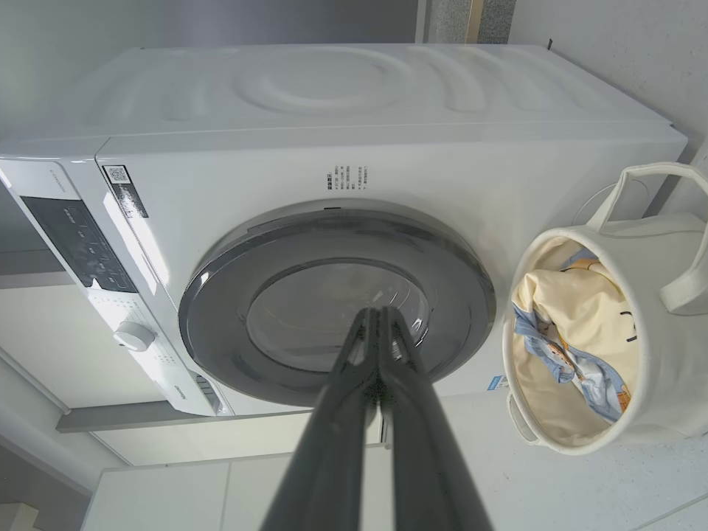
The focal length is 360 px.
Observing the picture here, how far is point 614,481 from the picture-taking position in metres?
0.66

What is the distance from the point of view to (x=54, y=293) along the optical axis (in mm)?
1596

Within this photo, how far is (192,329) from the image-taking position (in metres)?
0.55

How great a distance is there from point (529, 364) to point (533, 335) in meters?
0.15

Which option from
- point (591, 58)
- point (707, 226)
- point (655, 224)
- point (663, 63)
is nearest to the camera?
point (707, 226)

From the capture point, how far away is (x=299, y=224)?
1.430ft

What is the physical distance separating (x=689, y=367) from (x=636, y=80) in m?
0.47

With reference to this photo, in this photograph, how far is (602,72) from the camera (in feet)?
1.99

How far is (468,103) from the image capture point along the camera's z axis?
499mm

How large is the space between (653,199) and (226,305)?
2.089ft

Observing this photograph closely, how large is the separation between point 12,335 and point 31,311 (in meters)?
0.21

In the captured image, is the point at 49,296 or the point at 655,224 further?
the point at 49,296

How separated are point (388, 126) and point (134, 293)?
1.503 feet

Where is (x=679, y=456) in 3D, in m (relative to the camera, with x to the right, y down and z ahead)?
(0.494, 0.291, 0.504)

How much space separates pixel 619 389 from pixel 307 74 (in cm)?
63.6

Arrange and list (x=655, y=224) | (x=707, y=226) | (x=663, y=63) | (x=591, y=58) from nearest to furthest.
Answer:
1. (x=707, y=226)
2. (x=655, y=224)
3. (x=663, y=63)
4. (x=591, y=58)

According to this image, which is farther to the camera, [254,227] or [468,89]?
[468,89]

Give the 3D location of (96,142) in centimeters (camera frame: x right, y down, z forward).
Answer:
(-30.8, -14.7, 45.1)

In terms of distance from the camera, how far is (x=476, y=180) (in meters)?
0.45

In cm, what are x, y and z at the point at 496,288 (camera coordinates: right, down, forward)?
(23.6, 3.9, 59.1)

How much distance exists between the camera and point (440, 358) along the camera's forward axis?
66.0 centimetres

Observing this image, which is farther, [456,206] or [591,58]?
[591,58]

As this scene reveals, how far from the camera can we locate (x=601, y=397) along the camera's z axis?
0.44 meters
